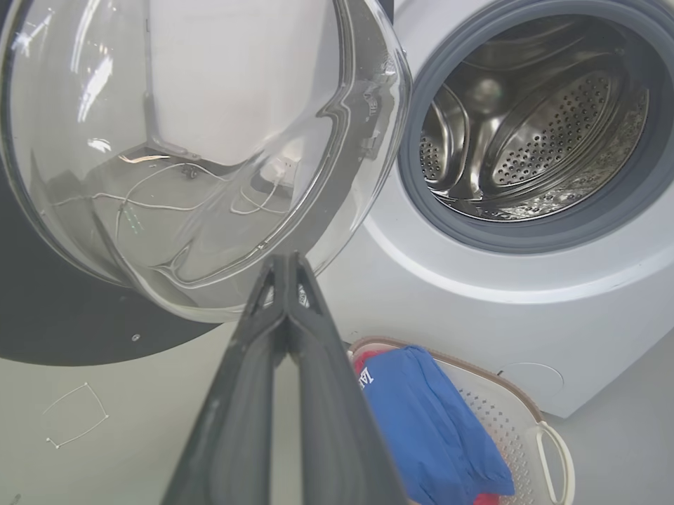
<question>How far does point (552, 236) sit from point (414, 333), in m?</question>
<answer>0.276 m</answer>
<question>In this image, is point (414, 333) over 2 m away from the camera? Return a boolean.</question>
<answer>false</answer>
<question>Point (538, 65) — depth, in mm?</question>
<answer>742 mm</answer>
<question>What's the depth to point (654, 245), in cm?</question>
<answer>51.3 cm</answer>
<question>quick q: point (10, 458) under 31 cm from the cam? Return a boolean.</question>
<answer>false</answer>
